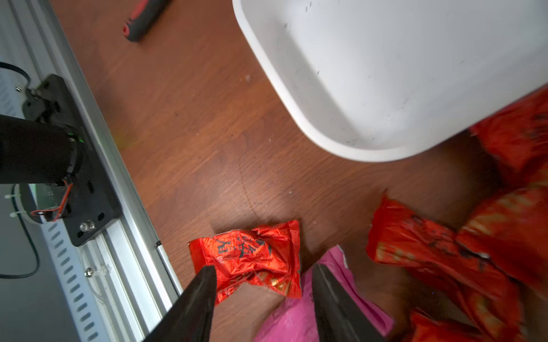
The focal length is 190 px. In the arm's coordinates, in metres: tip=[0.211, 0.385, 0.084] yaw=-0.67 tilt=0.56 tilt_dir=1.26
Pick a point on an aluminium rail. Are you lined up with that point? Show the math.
Aluminium rail: at (124, 207)
Going straight down, the gripper lands at: (283, 240)
Offset right in the image ~ -0.177 m
Offset up in the image ~ 0.016 m
Image right, in the arm's axes = (cos(yaw), sin(yaw)) = (cos(-0.67), sin(-0.67)) = (0.784, -0.621)
Image up, in the arm's axes = (-sin(yaw), cos(yaw)) = (0.621, 0.784)
Move = offset right * image right + offset up * image up = -0.177 * (0.784, -0.621) + 0.016 * (0.621, 0.784) = (-0.129, 0.122) m
Target = tip + move = (0.211, 0.385) + (-0.129, 0.122) = (0.082, 0.507) m
Length of the move = sqrt((-0.129)**2 + 0.122**2) = 0.178 m
Lined up (within 0.02 m)? 0.178 >= 0.02, so no
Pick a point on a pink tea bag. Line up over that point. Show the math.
Pink tea bag: at (296, 319)
Going straight down, the gripper lands at: (283, 240)
Offset right in the image ~ 0.012 m
Offset up in the image ~ -0.047 m
Image right, in the arm's axes = (cos(yaw), sin(yaw)) = (cos(-0.67), sin(-0.67)) = (0.784, -0.621)
Image up, in the arm's axes = (-sin(yaw), cos(yaw)) = (0.621, 0.784)
Move = offset right * image right + offset up * image up = 0.012 * (0.784, -0.621) + (-0.047) * (0.621, 0.784) = (-0.020, -0.044) m
Target = tip + move = (0.211, 0.385) + (-0.020, -0.044) = (0.191, 0.341) m
Length of the move = sqrt((-0.020)**2 + (-0.044)**2) = 0.048 m
Lined up before the move (within 0.02 m)? 0.048 >= 0.02, so no
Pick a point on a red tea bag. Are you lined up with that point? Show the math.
Red tea bag: at (251, 254)
Going straight down, the gripper lands at: (283, 240)
Offset right in the image ~ -0.023 m
Offset up in the image ~ -0.009 m
Image right, in the arm's axes = (cos(yaw), sin(yaw)) = (cos(-0.67), sin(-0.67)) = (0.784, -0.621)
Image up, in the arm's axes = (-sin(yaw), cos(yaw)) = (0.621, 0.784)
Move = offset right * image right + offset up * image up = -0.023 * (0.784, -0.621) + (-0.009) * (0.621, 0.784) = (-0.024, 0.007) m
Target = tip + move = (0.211, 0.385) + (-0.024, 0.007) = (0.187, 0.392) m
Length of the move = sqrt((-0.024)**2 + 0.007**2) = 0.025 m
Lined up (within 0.02 m)? 0.025 >= 0.02, so no
